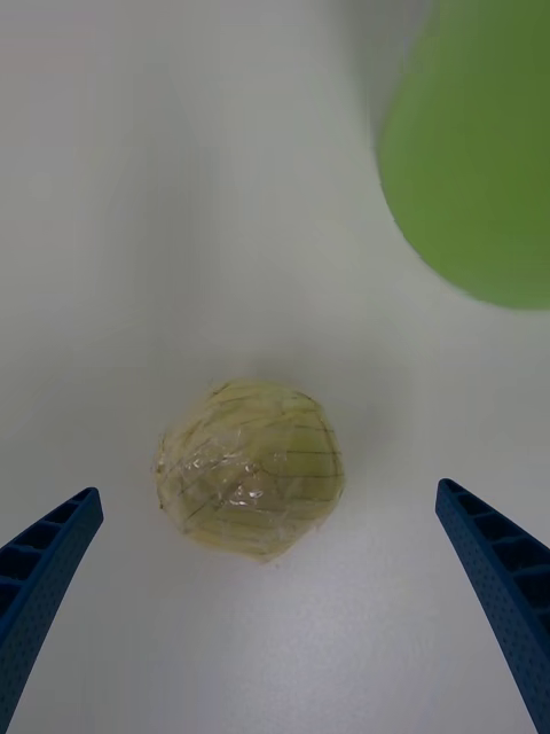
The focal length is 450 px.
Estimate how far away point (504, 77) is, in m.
0.128
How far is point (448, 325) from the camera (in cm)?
22.3
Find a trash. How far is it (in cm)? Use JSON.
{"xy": [250, 467], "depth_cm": 13.9}
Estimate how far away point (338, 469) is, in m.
0.161
